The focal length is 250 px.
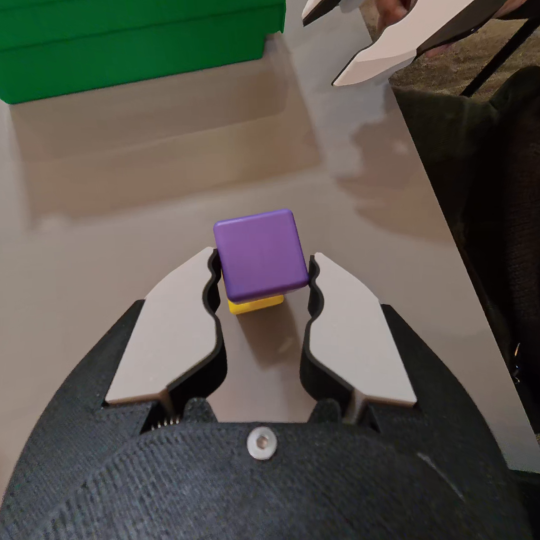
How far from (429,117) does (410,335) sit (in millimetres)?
386

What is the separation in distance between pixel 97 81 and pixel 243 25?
152 millimetres

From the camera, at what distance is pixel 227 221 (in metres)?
0.126

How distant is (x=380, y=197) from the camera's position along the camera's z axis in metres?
0.254

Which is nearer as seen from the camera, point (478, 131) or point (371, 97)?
point (371, 97)

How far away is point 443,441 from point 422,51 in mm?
232

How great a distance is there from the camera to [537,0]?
0.225 meters

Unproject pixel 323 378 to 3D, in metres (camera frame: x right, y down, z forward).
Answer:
(0.015, 0.030, 0.068)

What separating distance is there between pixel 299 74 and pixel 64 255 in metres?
0.299

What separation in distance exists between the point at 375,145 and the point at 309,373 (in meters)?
0.268

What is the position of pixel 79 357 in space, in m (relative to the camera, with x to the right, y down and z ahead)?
(-0.163, 0.076, 0.212)

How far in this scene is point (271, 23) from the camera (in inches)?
9.44

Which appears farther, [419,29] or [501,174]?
[501,174]

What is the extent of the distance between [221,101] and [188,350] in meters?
0.278

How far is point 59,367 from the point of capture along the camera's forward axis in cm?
21.0

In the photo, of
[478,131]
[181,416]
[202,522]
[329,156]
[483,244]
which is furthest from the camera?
[478,131]

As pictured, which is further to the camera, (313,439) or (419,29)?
(419,29)

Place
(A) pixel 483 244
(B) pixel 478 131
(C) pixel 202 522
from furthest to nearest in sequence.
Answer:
(B) pixel 478 131, (A) pixel 483 244, (C) pixel 202 522

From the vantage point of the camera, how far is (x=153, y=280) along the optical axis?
8.95 inches

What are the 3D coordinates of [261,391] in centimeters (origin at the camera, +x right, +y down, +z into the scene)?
(-0.8, 10.5, 21.5)

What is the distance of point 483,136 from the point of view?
12.71 inches

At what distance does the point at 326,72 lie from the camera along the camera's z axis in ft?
0.911

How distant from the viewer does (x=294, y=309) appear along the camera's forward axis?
23.0cm
